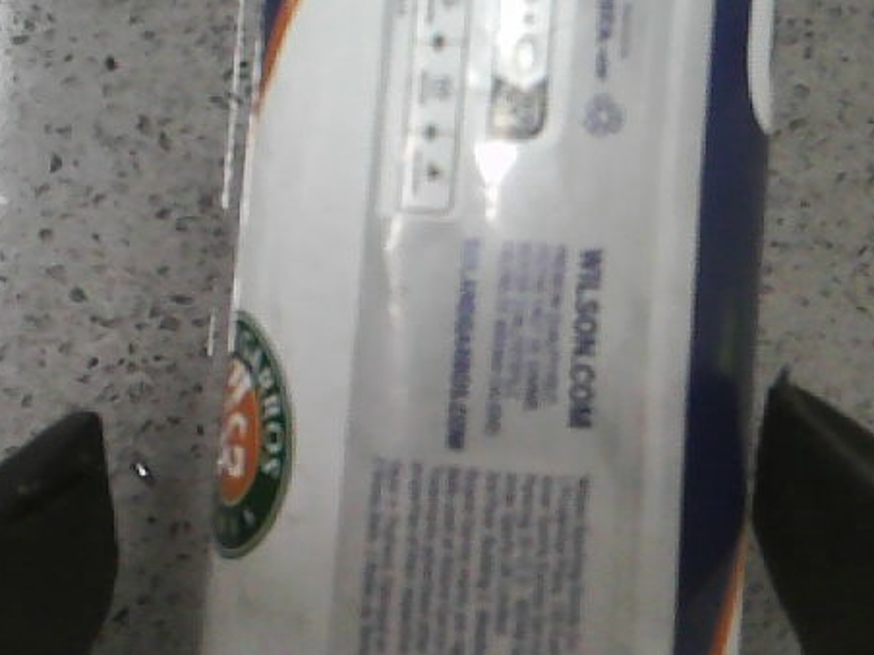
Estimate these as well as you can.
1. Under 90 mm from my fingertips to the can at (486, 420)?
yes
